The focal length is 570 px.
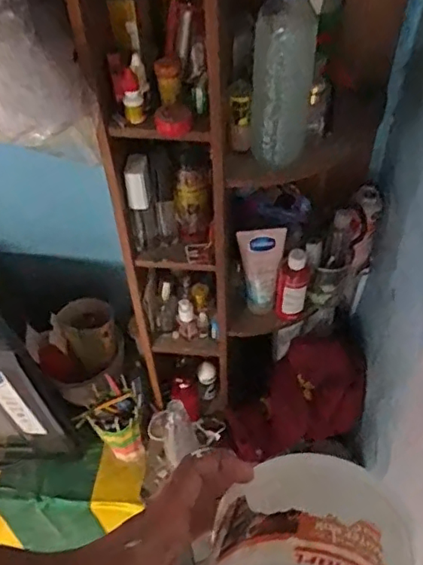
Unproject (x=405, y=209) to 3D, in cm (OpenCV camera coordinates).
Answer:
(27.7, -10.5, 80.6)

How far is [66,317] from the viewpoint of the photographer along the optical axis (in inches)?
46.89

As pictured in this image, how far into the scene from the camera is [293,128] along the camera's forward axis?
684 mm

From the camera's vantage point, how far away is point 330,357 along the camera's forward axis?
1.061 metres

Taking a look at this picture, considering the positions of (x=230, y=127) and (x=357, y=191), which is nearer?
(x=230, y=127)

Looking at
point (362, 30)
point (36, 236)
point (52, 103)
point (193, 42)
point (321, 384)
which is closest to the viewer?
point (52, 103)

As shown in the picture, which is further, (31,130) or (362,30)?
(362,30)

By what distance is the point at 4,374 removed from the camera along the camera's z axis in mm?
904

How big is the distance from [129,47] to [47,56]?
15.8 cm

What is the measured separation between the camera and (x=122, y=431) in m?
1.057

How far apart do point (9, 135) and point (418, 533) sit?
621 mm

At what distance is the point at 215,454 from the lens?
34.9cm

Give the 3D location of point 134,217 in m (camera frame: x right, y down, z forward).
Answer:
(-0.107, -0.090, 0.798)

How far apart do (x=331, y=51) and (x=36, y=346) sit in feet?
2.668

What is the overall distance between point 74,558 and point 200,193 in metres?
0.556

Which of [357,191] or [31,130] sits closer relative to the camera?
[31,130]

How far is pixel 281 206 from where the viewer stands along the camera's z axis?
0.931m

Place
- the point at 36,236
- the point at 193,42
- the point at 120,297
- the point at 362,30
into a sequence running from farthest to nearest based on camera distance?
the point at 36,236, the point at 120,297, the point at 362,30, the point at 193,42

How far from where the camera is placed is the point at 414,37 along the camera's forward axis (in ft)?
2.547

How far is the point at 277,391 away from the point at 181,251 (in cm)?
42.9

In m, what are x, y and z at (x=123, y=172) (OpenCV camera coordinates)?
(-0.111, -0.140, 0.736)

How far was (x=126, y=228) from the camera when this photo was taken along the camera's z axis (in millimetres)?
795

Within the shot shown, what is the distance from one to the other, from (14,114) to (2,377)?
460 millimetres
